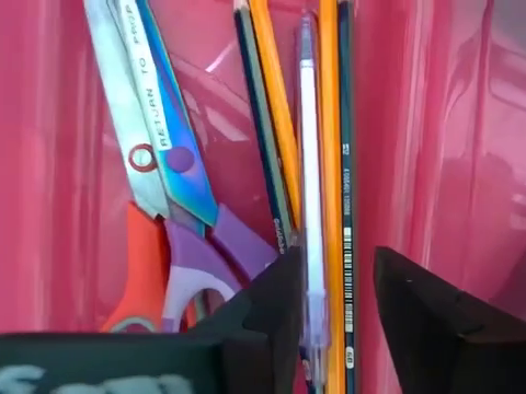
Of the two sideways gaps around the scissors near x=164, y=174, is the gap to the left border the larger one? no
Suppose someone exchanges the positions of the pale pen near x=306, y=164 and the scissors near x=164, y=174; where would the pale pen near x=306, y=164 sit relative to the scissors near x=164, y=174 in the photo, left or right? left
